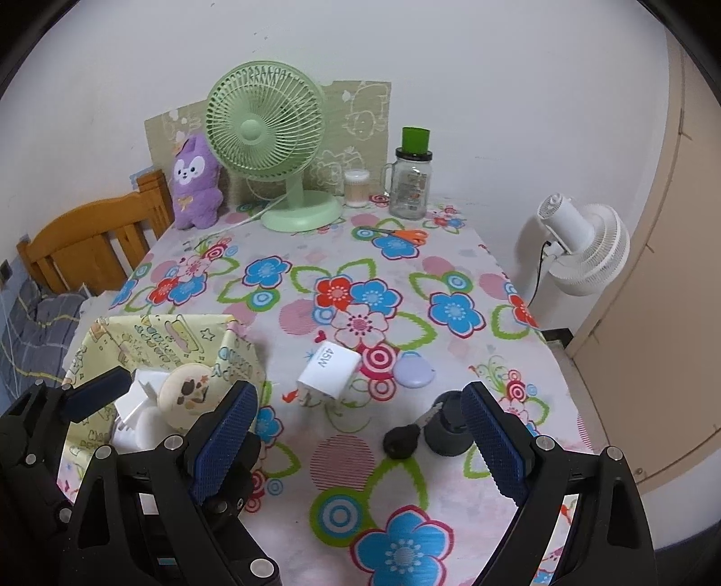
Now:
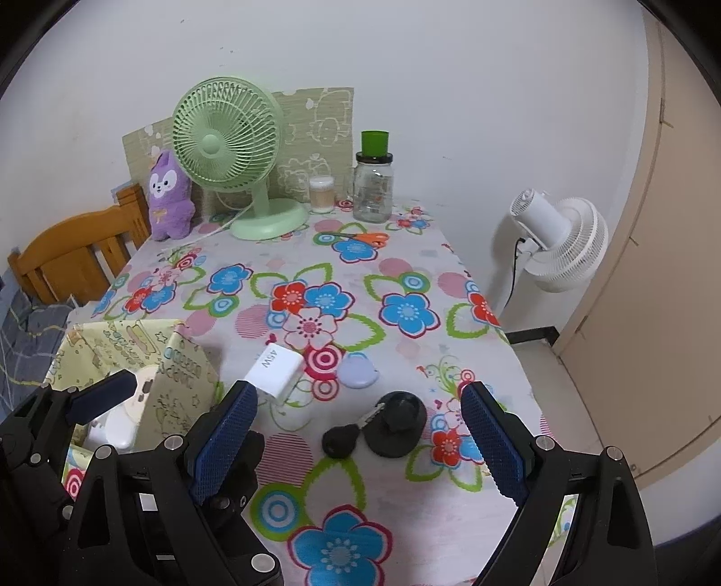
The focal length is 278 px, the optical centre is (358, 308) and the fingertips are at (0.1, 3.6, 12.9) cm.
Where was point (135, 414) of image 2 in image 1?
[173, 419]
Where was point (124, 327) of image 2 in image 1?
[162, 322]
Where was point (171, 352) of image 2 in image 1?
[227, 352]
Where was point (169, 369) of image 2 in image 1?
[226, 372]
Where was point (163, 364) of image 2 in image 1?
[219, 366]
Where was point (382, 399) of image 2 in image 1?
[439, 399]
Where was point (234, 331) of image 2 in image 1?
[278, 326]
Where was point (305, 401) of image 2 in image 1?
[362, 402]
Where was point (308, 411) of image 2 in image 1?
[366, 411]
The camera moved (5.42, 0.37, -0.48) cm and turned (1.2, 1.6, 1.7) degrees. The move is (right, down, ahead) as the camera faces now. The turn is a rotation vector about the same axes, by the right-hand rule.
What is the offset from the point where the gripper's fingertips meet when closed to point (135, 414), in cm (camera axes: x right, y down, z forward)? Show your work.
In image 1: (173, 419)
Lens distortion: too large to triangulate
Estimated depth: about 19.9 cm
Right of the camera: about -22.7 cm
Down from the camera: about 10.8 cm
From the fingertips = (right, down, depth) - fingertips = (-22.7, 10.8, 19.9) - (0.1, 3.6, 12.9) = (-22.8, 7.2, 7.0) cm
If I closed now, would that point be between the fingertips? no
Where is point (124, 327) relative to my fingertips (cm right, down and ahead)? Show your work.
In image 1: (162, 322)
Lens distortion: too large to triangulate
Estimated depth: about 21.4 cm
Right of the camera: about -24.5 cm
Down from the camera: about 2.0 cm
From the fingertips = (right, down, depth) - fingertips = (-24.5, 2.0, 21.4) - (0.1, 3.6, 12.9) = (-24.6, -1.6, 8.5) cm
If I closed now, would that point be between the fingertips? no
